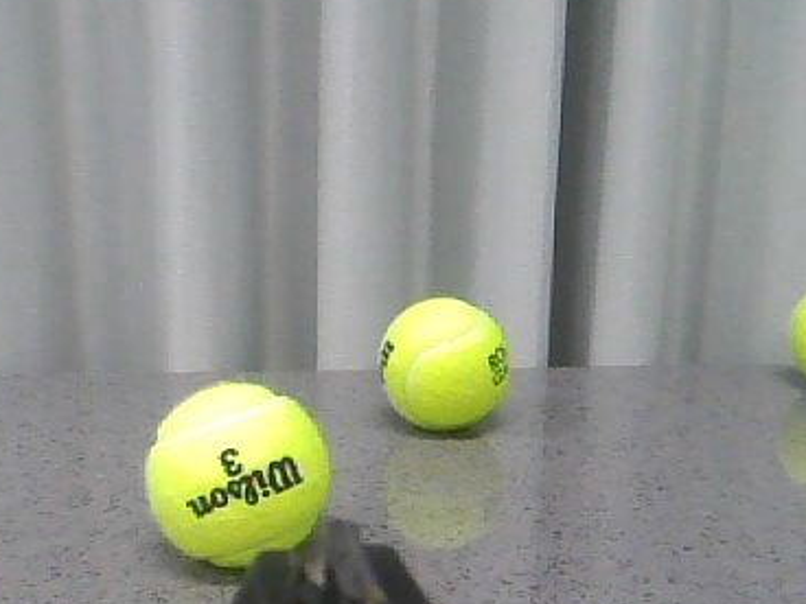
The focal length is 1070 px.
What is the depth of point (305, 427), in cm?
39.5
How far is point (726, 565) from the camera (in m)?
0.401
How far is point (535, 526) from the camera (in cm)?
43.7
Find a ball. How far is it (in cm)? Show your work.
Pixel: (237, 471)
Opposite edges: (145, 474), (329, 474)
Size in the image = 329 − 145 = 184 px
Real size ≈ 6.7 cm
Depth = focal length × real size ÷ size in the image = 1070 × 6.7 ÷ 184 = 39.0 cm
